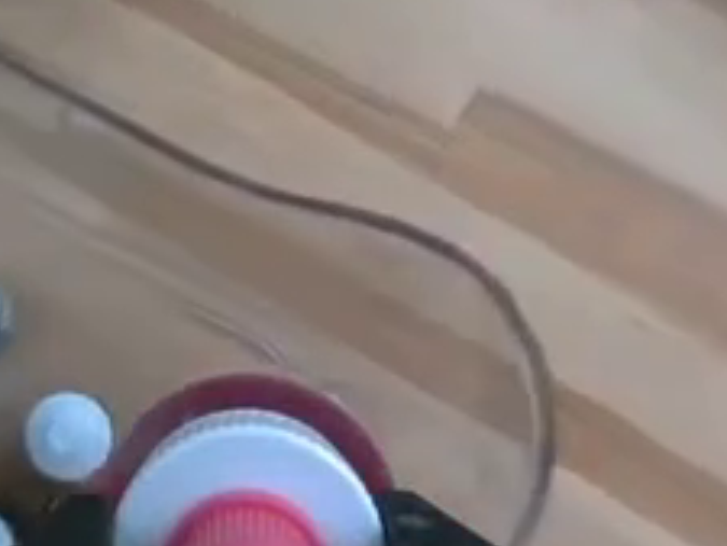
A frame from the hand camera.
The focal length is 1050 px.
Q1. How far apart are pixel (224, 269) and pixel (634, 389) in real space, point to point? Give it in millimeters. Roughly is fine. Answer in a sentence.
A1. The vector from pixel (224, 269) to pixel (634, 389) has a length of 103 mm.

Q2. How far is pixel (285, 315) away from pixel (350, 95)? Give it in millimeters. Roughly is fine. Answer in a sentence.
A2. The vector from pixel (285, 315) to pixel (350, 95) has a length of 55 mm.

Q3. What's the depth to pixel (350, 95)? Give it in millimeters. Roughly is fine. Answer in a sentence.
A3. The distance between the camera and pixel (350, 95) comes out to 261 mm.

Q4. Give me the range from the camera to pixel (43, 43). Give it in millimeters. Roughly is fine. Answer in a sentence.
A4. The estimated depth of pixel (43, 43) from the camera is 248 mm.

